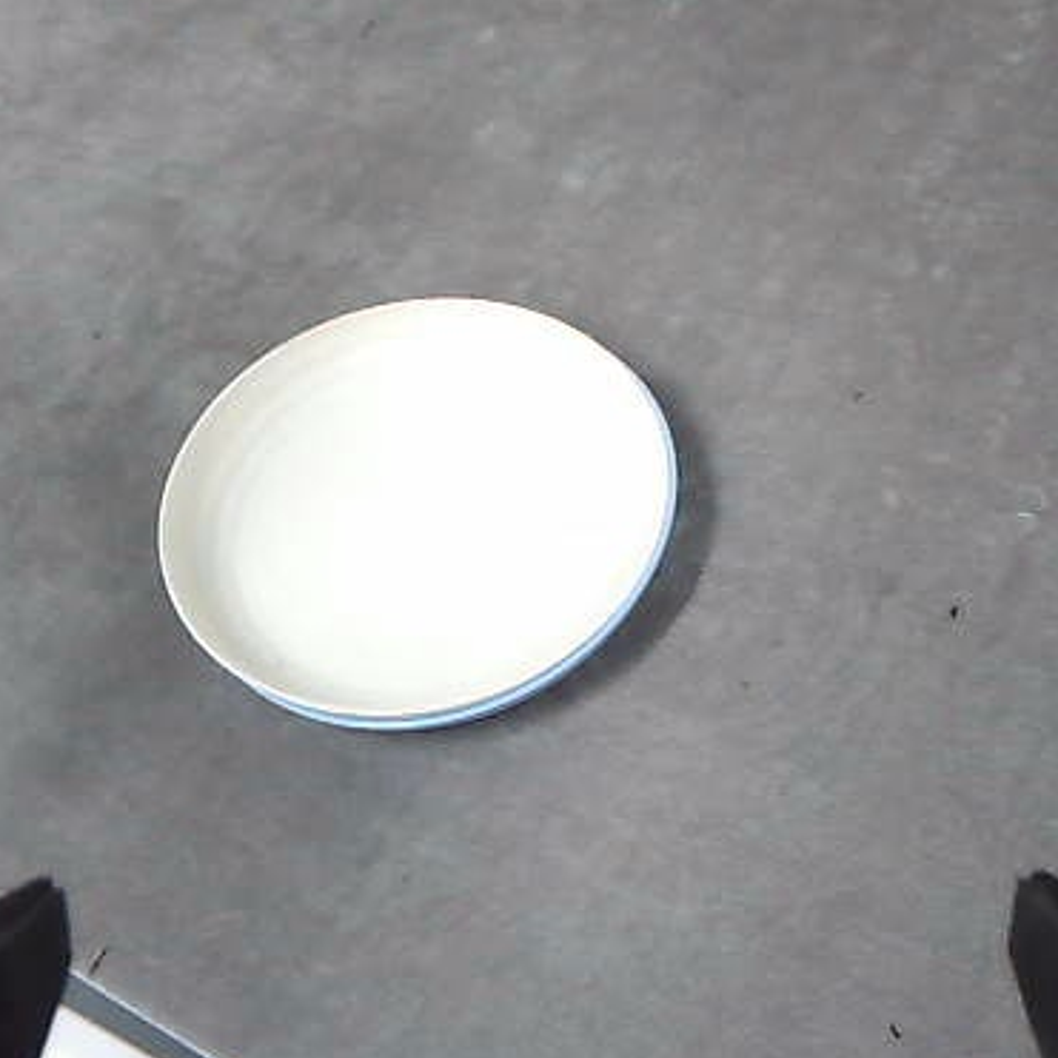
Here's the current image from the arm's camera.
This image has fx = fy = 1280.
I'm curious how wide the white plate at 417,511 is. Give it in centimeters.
21.7

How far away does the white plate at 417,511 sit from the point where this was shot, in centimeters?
52.7

